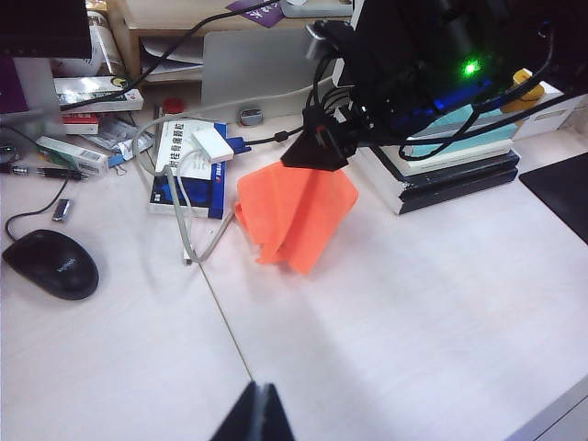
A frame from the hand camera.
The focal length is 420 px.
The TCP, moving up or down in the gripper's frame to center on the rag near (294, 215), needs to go 17 centimeters down.
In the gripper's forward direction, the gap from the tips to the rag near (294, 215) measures 40 centimeters.
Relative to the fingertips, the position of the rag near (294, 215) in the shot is higher.
